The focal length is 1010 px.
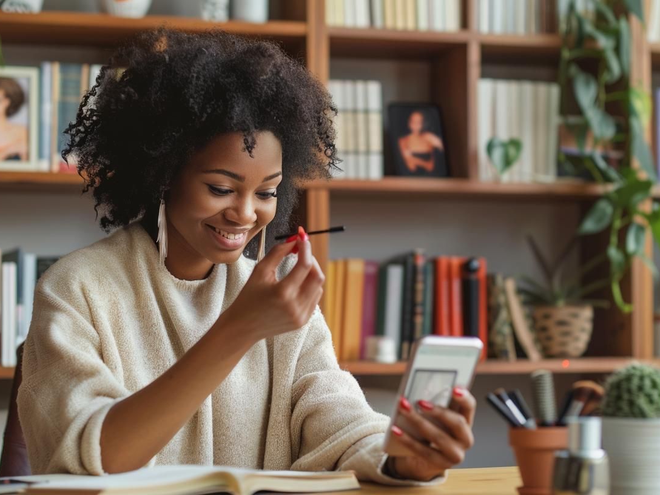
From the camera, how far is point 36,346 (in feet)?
4.57

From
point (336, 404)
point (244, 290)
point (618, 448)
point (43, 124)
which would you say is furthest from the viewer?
point (43, 124)

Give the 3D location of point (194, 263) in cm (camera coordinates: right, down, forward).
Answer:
(-22, 3, 163)

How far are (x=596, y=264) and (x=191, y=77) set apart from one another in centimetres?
182

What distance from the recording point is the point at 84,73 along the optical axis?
2.65 m

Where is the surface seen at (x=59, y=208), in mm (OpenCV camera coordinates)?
(-764, -110, 2832)

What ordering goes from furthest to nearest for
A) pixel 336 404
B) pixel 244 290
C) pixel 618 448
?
pixel 336 404, pixel 244 290, pixel 618 448

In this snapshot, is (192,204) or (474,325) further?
(474,325)

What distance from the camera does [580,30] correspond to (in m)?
2.80

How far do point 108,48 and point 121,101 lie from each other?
51.8 inches

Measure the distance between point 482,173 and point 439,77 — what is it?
37 centimetres

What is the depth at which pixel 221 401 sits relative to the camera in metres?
1.58

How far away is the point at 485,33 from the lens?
9.25 feet

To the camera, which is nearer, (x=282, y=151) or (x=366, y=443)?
(x=366, y=443)

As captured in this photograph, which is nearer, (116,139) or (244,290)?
(244,290)

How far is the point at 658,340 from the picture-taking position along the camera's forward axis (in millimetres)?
2907

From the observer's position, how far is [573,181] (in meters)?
2.87

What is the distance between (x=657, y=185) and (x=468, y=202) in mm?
550

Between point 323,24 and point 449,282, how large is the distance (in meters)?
0.79

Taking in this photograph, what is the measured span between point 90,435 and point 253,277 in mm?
275

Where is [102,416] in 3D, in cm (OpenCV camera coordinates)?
(-28, 21, 123)

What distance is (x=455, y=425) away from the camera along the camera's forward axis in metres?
1.13

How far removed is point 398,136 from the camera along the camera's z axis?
288 centimetres
